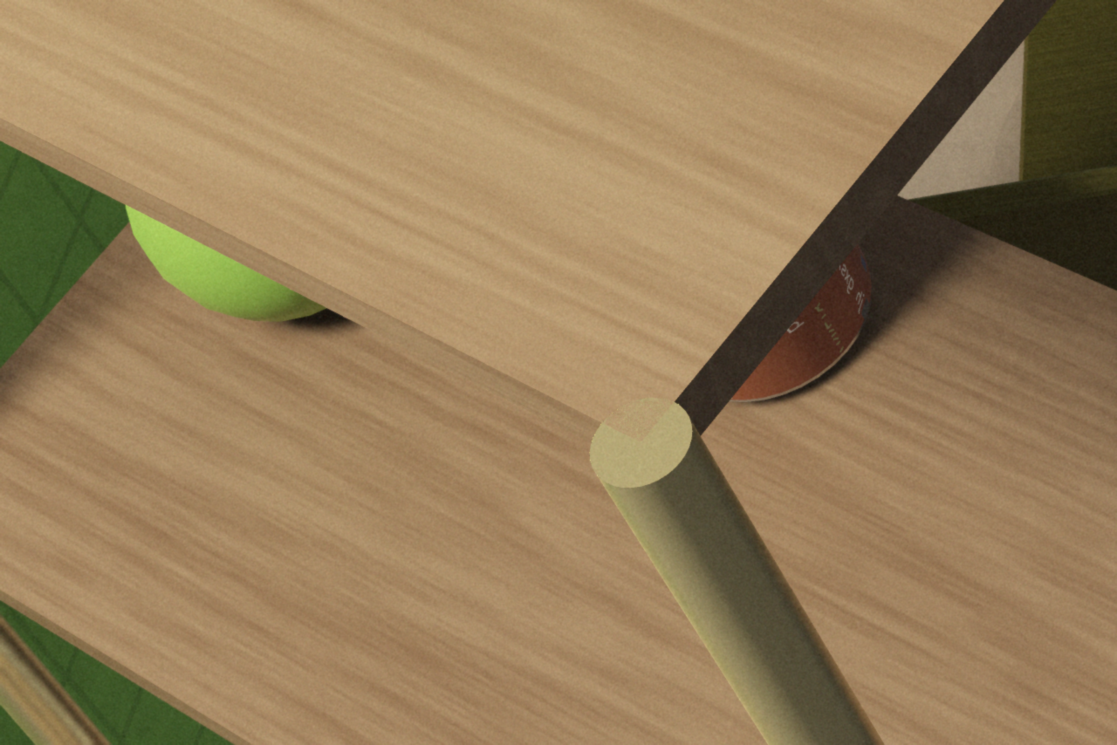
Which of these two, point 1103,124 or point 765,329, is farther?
point 1103,124

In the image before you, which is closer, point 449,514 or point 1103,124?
point 449,514

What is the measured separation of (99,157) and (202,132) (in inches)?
0.72

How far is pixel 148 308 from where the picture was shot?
1121 mm

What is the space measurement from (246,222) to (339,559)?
0.365 metres

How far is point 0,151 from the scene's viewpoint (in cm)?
159.1

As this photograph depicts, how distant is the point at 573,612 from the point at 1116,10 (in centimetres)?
52.6

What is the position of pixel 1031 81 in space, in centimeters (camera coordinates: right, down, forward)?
(15.8, -9.7, 146.6)

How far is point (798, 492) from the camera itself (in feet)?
3.307

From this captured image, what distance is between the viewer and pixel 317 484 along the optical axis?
41.90 inches

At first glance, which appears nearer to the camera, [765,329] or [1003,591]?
[765,329]

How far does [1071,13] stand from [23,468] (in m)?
0.505

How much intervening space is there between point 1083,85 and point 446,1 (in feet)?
2.557

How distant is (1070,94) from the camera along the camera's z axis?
1.456m

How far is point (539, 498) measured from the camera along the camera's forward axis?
3.398 feet

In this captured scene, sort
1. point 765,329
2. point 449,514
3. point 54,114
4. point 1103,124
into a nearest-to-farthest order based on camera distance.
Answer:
point 765,329 → point 54,114 → point 449,514 → point 1103,124

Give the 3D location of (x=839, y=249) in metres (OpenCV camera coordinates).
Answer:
(0.042, -0.018, 0.651)

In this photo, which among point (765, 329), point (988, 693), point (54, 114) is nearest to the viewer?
point (765, 329)

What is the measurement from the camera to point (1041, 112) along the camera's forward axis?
1.457m

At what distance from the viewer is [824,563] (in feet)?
3.259

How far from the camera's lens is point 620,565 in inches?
39.94

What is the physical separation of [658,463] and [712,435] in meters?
0.399

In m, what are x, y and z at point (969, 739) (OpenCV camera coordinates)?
(0.089, 0.080, 0.950)
